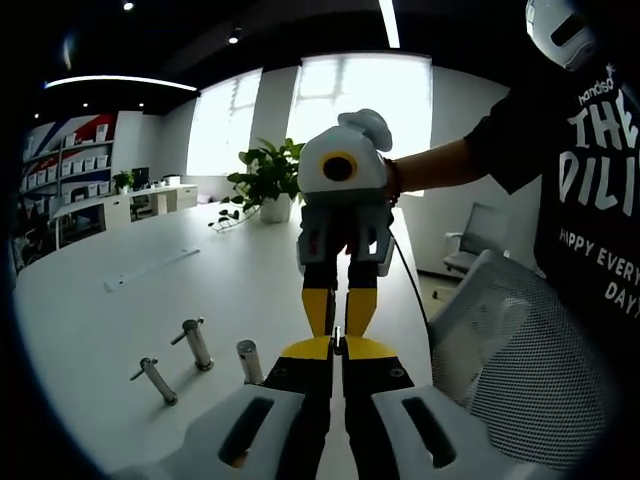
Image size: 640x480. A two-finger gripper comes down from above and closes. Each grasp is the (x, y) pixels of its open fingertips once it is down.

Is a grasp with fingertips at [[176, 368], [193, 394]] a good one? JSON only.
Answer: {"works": false, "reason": "misses"}

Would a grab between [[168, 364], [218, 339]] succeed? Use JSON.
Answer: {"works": true}

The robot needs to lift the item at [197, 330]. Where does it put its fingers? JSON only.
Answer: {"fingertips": [[167, 367], [221, 330]]}

